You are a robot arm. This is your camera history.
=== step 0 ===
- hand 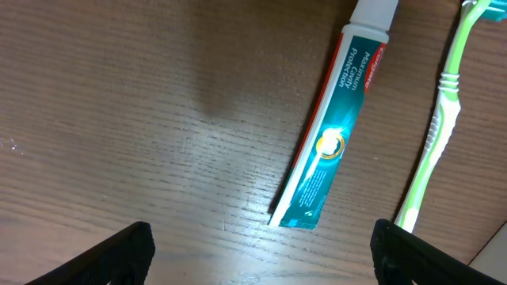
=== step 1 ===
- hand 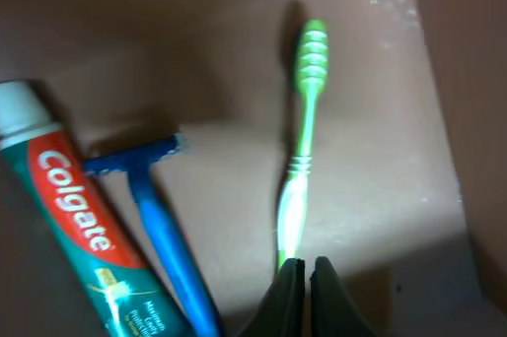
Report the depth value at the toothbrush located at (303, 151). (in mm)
141
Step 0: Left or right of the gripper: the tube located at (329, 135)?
right
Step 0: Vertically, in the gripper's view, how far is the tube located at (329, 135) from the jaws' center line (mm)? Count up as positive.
17
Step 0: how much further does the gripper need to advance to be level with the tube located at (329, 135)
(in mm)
51
